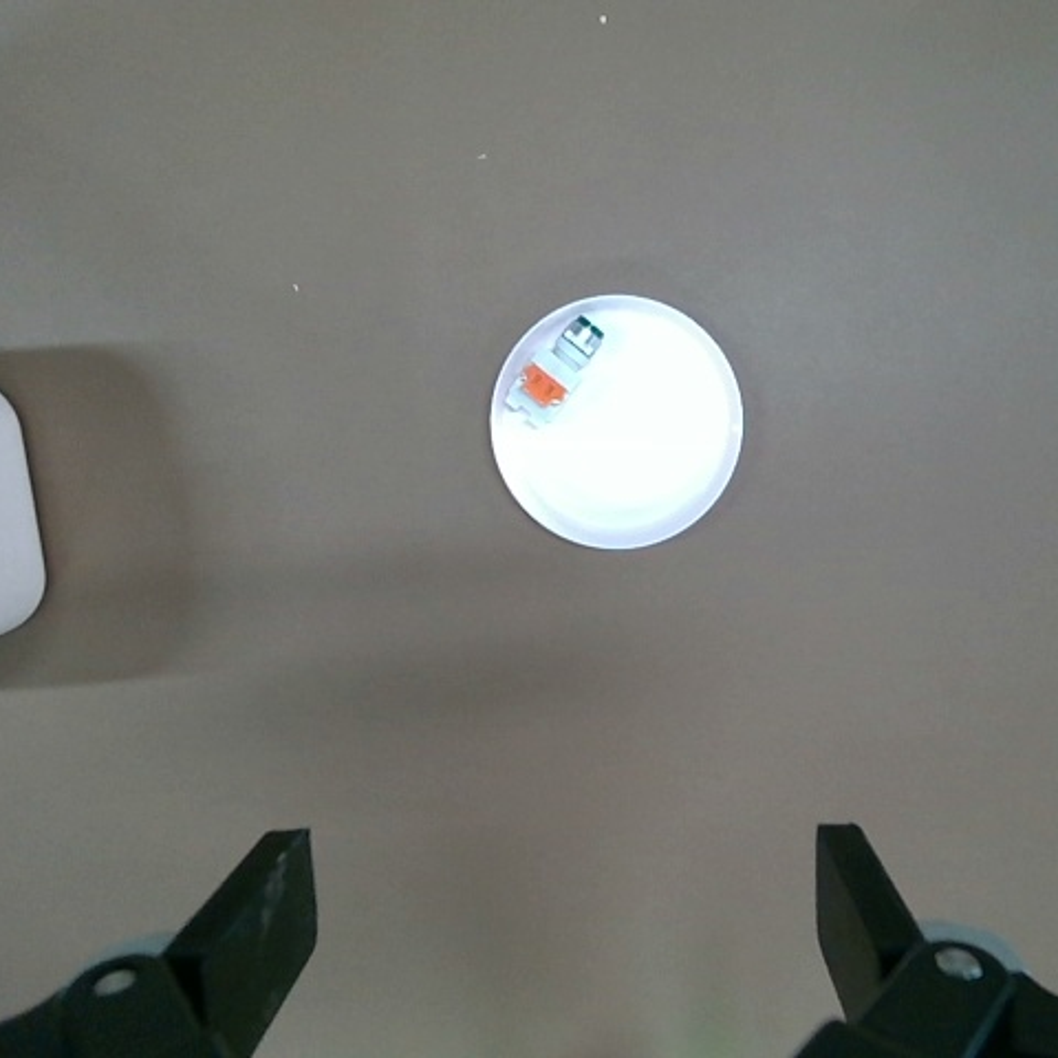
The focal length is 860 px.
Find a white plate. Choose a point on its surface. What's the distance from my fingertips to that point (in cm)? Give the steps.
Where the fingertips would meet: at (566, 843), depth ≈ 16.4 cm
White plate: at (633, 457), depth ≈ 64.0 cm
Ahead = object depth - fingertip depth = 64.0 - 16.4 = 47.6 cm
Right of the fingertips ≈ 1.9 cm
Down from the fingertips ≈ -11.6 cm
Straight-line distance = √(ahead² + right² + down²) = √(47.6² + 1.9² + (-11.6)²) = 49.0 cm
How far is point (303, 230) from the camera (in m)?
0.624
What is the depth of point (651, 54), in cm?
60.8
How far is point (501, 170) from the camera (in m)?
0.619
